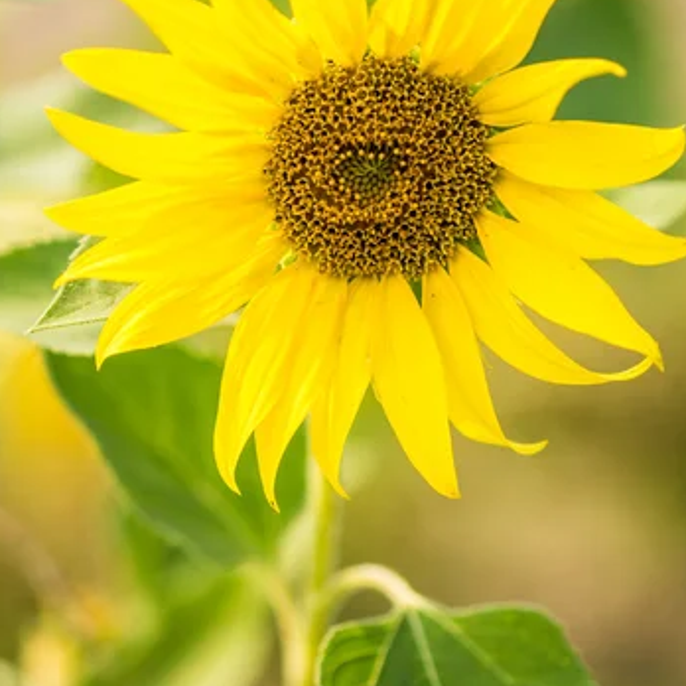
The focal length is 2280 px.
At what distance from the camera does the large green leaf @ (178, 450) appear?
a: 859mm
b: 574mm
b
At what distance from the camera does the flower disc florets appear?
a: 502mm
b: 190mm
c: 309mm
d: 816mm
a
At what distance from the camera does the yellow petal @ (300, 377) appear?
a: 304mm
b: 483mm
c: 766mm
b
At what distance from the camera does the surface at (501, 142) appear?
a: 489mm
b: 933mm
a
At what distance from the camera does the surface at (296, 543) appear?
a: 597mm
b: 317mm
a
